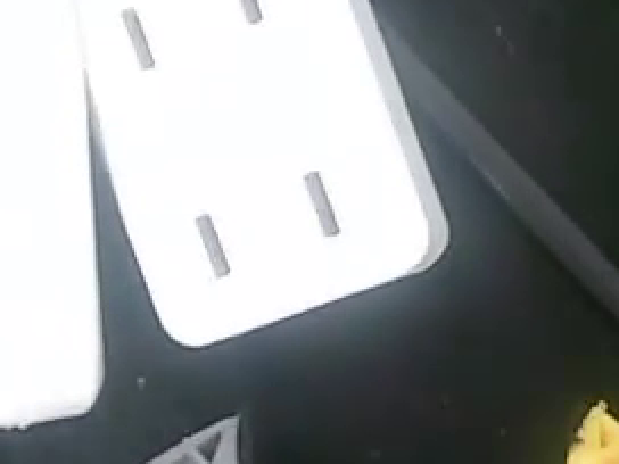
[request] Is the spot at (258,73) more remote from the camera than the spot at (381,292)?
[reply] No
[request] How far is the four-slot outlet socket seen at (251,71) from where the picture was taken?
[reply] Approx. 0.104 m
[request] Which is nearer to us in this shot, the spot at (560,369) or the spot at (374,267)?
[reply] The spot at (374,267)
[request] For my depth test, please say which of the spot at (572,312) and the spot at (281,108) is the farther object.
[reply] The spot at (572,312)
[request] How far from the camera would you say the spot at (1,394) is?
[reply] Approx. 0.103 m
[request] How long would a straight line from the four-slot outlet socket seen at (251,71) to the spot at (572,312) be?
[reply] Approx. 0.060 m
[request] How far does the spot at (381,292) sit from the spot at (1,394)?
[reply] Approx. 0.053 m
